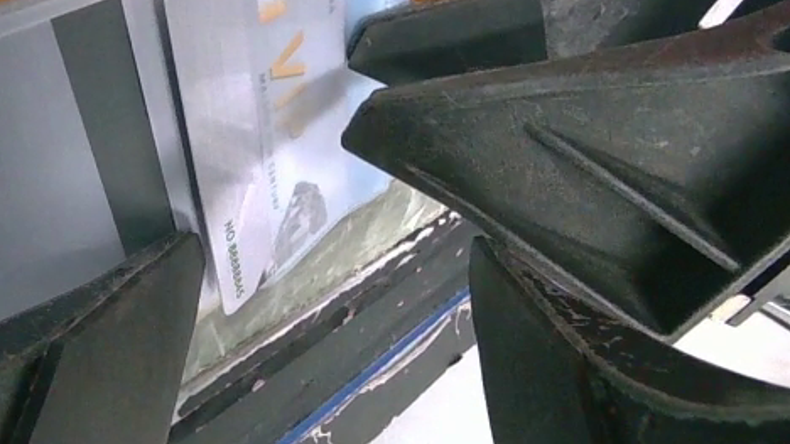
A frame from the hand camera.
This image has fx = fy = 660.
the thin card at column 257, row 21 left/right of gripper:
left
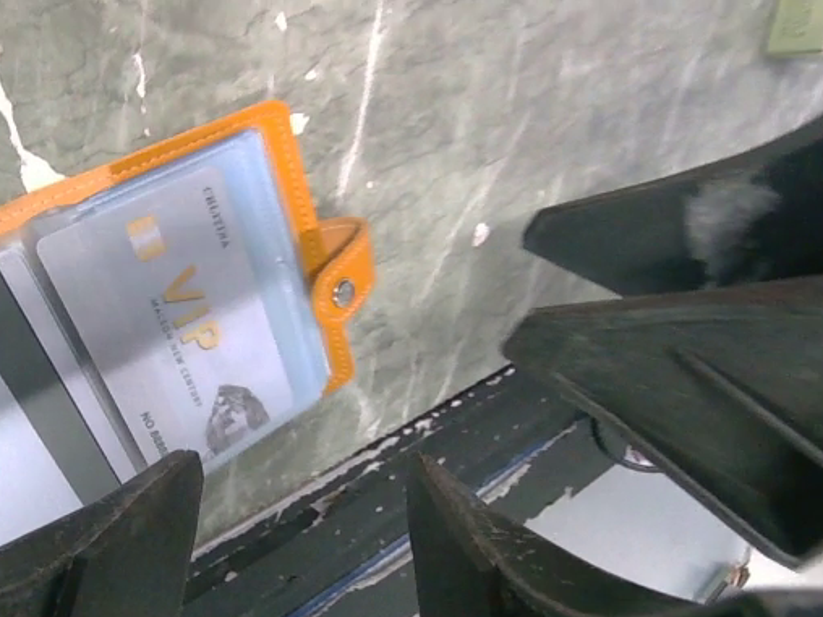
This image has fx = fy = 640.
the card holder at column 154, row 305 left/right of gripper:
left
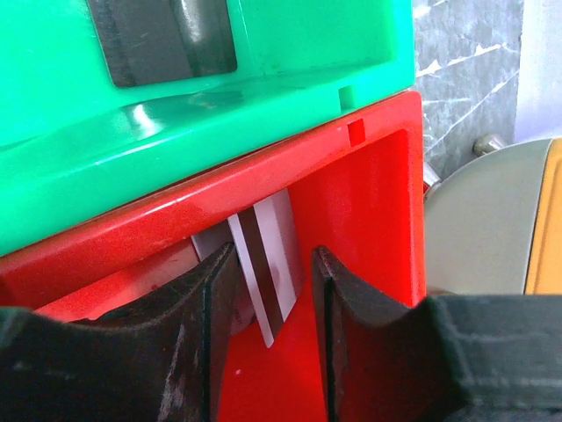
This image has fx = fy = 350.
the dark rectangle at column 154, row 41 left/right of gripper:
left
